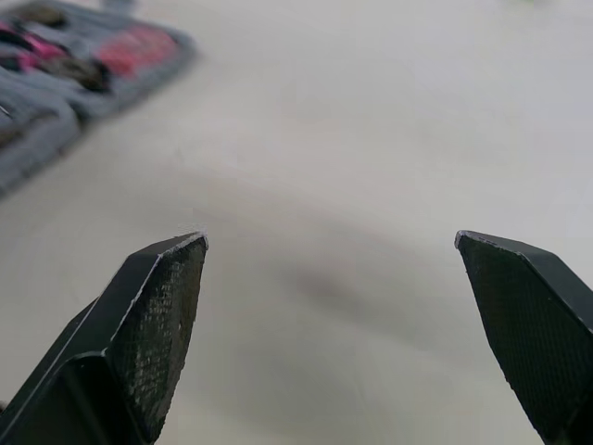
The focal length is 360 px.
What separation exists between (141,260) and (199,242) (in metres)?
0.028

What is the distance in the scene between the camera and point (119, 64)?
0.946ft

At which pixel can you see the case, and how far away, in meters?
(83, 65), 0.287 meters

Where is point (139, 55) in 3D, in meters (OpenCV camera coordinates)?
(-0.129, -0.138, 0.293)

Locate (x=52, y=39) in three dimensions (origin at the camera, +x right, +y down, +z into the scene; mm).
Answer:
(-218, -164, 317)

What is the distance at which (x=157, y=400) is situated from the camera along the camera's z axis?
67mm

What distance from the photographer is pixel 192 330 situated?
8.8cm

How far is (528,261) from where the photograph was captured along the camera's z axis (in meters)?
0.070

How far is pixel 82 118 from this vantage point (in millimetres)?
258

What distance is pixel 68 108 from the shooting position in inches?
9.72

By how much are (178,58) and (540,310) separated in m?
0.317

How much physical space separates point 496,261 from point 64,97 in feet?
0.962

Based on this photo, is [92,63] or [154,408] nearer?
[154,408]

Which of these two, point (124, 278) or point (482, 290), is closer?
point (124, 278)

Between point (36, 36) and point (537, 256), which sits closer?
point (537, 256)

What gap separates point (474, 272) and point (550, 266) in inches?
0.98

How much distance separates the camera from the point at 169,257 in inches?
2.97

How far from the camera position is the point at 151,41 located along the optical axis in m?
0.307
